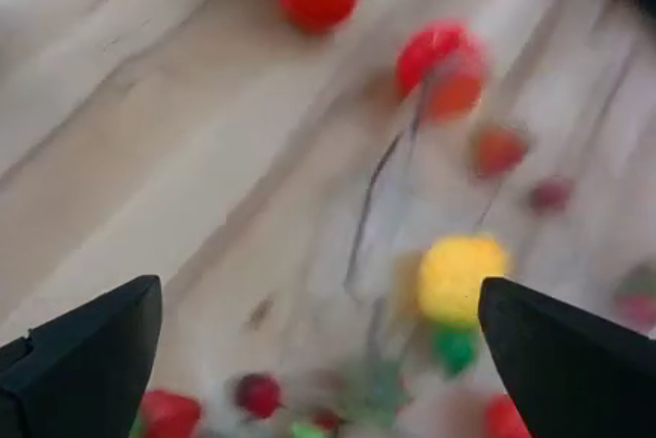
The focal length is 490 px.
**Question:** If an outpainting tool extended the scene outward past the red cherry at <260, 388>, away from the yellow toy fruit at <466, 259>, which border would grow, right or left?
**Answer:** Left

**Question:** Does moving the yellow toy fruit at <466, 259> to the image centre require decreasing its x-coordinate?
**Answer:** Yes

